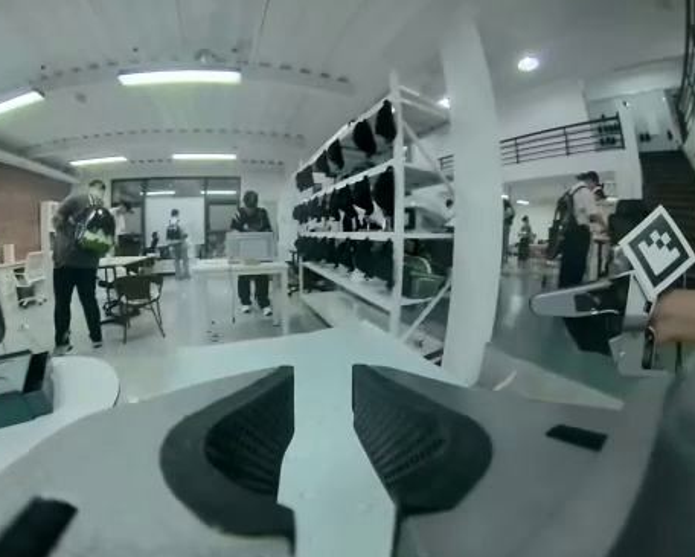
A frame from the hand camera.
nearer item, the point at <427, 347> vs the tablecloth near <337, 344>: the tablecloth near <337, 344>
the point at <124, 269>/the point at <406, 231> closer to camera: the point at <406, 231>
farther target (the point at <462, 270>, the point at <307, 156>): the point at <307, 156>
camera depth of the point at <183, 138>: 3.02 metres
